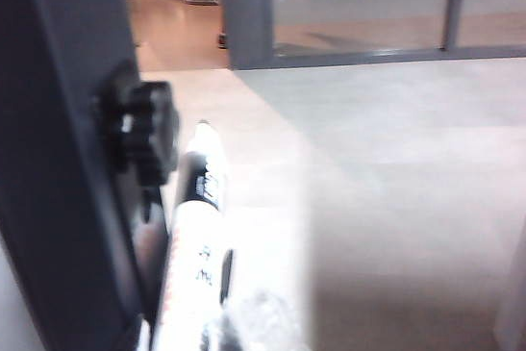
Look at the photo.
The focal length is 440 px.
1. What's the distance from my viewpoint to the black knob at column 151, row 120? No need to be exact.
about 0.09m
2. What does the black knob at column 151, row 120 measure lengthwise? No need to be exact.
about 0.02m
